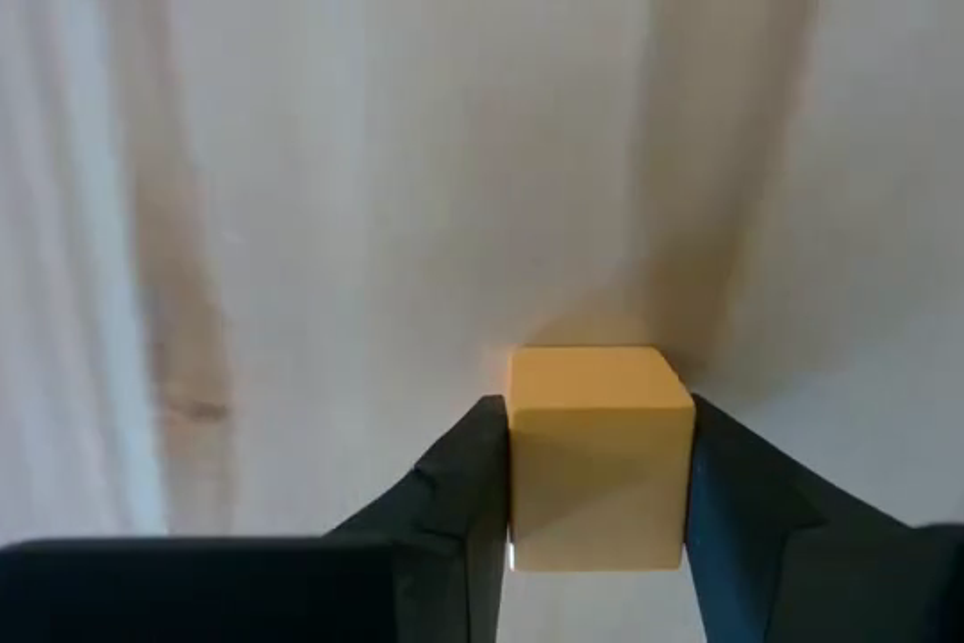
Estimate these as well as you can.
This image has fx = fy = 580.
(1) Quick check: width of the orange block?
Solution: 2.7 centimeters
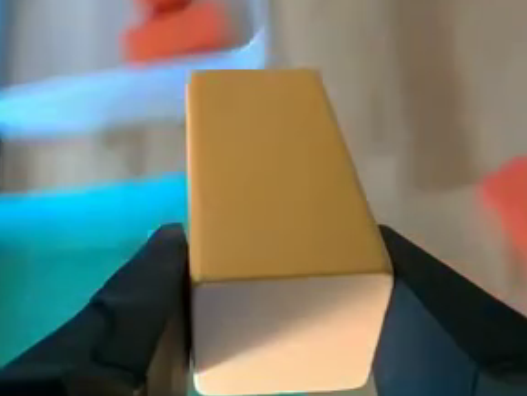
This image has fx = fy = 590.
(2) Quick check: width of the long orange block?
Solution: 2.9 centimeters
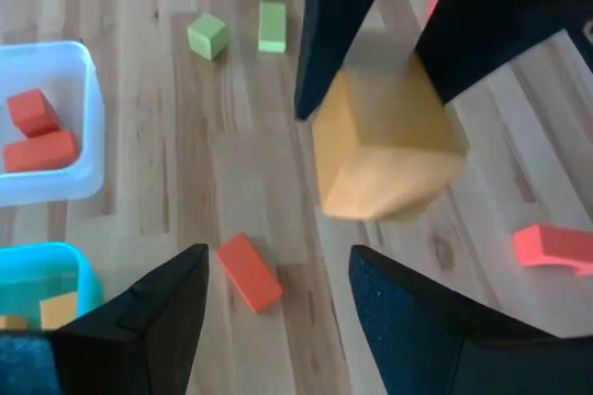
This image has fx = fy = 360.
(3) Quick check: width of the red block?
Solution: 3.3 centimeters
